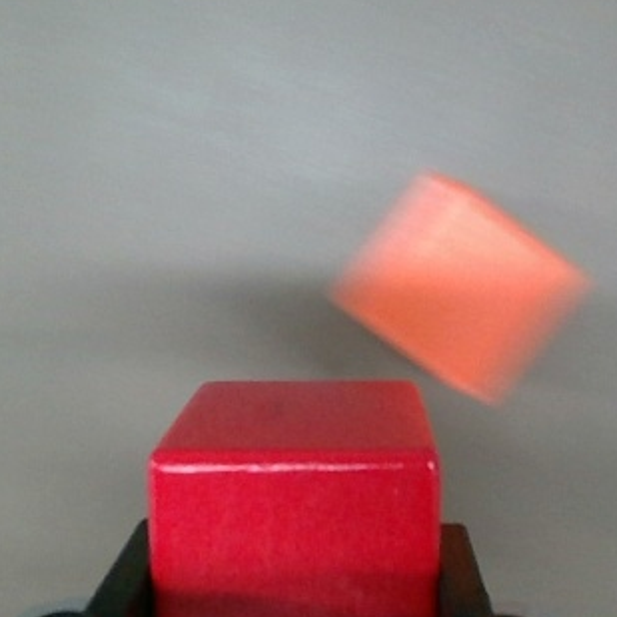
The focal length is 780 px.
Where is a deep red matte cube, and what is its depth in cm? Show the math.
Location: (292, 490)
Edges: (150, 551), (438, 551)
Span in pixels = 438 − 150 = 288 px
True span ≈ 4.9 cm
Depth = focal length × true span ÷ span in pixels = 780 × 4.9 ÷ 288 = 13.3 cm
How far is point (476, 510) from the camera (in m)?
0.287
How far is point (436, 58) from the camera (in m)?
0.273
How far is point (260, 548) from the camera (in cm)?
13.0
